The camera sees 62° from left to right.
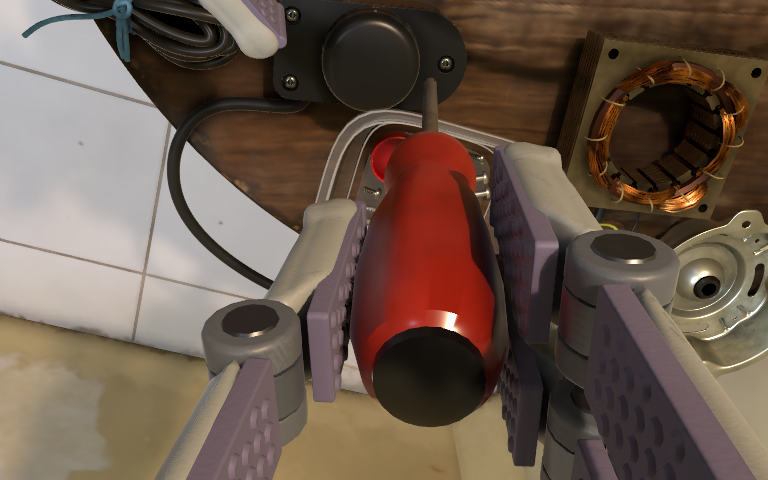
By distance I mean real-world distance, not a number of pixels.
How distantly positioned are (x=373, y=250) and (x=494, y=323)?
0.030 meters

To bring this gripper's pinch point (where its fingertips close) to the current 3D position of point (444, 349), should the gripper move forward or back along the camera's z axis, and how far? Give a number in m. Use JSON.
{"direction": "back", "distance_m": 0.034}

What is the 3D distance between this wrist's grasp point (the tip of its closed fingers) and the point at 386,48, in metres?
0.207

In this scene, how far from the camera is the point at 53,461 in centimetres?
90.9

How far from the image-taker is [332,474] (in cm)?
104.5

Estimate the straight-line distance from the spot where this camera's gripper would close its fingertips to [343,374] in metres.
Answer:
1.123

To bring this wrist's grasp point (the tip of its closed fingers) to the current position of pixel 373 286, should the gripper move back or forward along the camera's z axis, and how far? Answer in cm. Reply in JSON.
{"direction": "back", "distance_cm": 2.1}

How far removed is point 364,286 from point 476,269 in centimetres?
2.0

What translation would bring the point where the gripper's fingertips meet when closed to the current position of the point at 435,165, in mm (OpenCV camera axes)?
(4, -26, 28)

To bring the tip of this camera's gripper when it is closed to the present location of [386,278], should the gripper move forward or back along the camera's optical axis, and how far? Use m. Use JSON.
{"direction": "back", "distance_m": 0.024}

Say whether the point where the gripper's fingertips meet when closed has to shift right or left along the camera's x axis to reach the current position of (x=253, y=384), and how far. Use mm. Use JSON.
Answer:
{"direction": "left", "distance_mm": 26}

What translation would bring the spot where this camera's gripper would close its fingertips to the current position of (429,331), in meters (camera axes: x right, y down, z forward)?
(-0.002, 0.007, -0.034)

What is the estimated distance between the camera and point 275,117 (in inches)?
14.80

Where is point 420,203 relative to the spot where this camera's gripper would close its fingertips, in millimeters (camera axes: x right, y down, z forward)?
(-1, -14, -2)

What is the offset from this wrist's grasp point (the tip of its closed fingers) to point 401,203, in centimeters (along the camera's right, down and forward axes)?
(-0.5, -1.5, 0.1)

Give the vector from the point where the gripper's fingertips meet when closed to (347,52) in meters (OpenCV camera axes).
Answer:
(-0.027, -0.098, 0.181)

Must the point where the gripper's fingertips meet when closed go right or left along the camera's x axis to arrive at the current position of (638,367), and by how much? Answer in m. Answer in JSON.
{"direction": "right", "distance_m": 0.019}

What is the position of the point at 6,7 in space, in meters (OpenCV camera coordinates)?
(-0.531, -0.327, 0.899)

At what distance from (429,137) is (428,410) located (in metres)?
0.092

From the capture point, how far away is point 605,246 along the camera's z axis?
8.8cm
